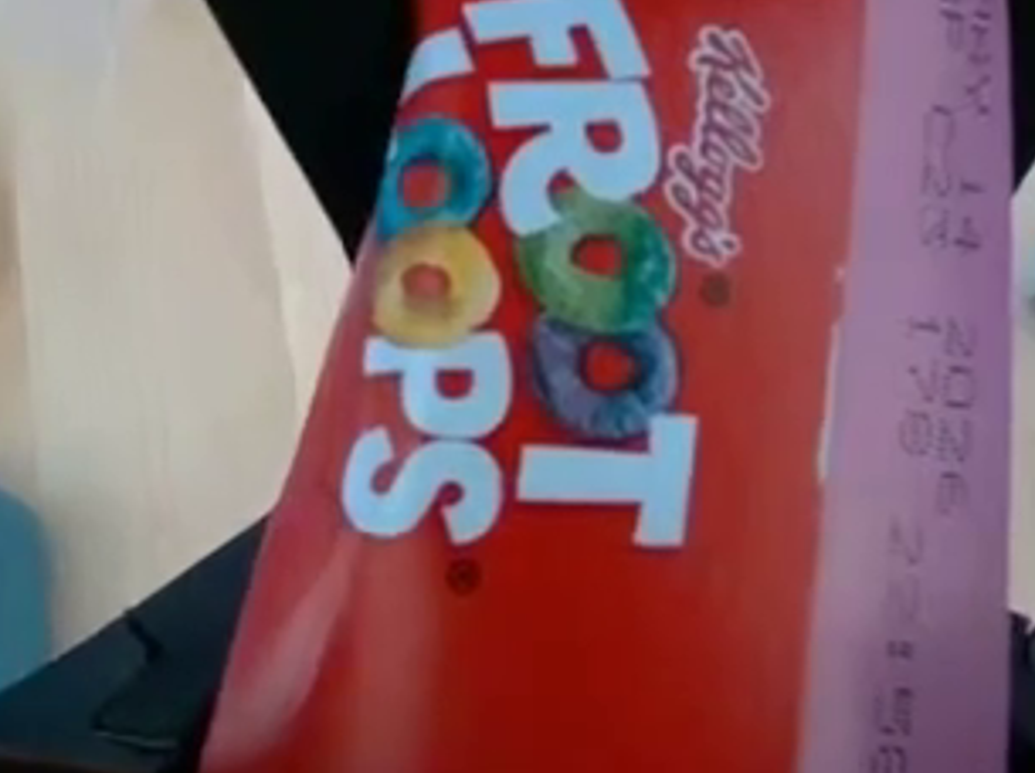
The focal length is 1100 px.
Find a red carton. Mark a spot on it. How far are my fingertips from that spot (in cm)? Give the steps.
Where the fingertips would meet: pixel (536, 531), depth: about 11.0 cm
Red carton: pixel (609, 717), depth: about 5.4 cm
Forward = object depth - fingertip depth = 5.4 - 11.0 = -5.6 cm
Right of the fingertips: about -0.2 cm
Down from the fingertips: about 0.0 cm
Distance = sqrt(forward^2 + right^2 + down^2) = sqrt((-5.6)^2 + (-0.2)^2 + 0.0^2) = 5.6 cm
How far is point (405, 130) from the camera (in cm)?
5.9
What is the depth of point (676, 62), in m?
0.058
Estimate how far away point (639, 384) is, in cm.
5.6
